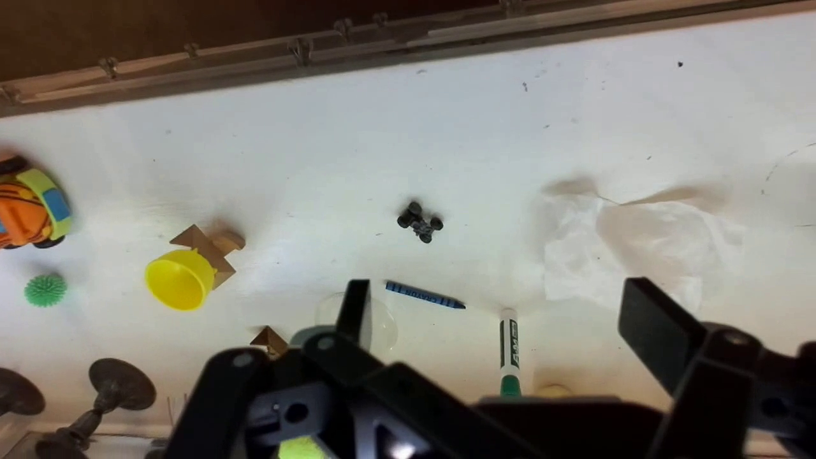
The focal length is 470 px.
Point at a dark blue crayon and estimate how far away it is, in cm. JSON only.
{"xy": [431, 297], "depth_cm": 48.6}
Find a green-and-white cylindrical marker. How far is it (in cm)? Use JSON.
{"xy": [508, 332], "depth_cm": 44.9}
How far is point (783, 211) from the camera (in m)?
0.392
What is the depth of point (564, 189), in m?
0.411
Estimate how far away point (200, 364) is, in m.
0.605
